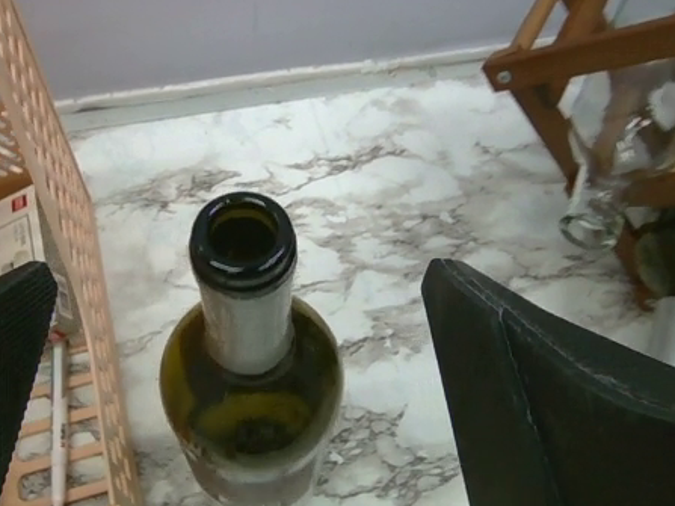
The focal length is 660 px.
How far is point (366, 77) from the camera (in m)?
0.603
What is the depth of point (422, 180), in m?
0.537
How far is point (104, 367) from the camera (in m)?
0.397
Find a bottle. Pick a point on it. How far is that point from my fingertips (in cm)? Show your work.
Where the fingertips would meet: at (238, 275), depth: about 14.9 cm
Bottle: at (252, 372), depth: about 21.7 cm
Forward = object depth - fingertip depth = 21.7 - 14.9 = 6.8 cm
Right of the fingertips: about 0.2 cm
Down from the fingertips: about 4.1 cm
Total distance = sqrt(forward^2 + right^2 + down^2) = sqrt(6.8^2 + 0.2^2 + 4.1^2) = 7.9 cm
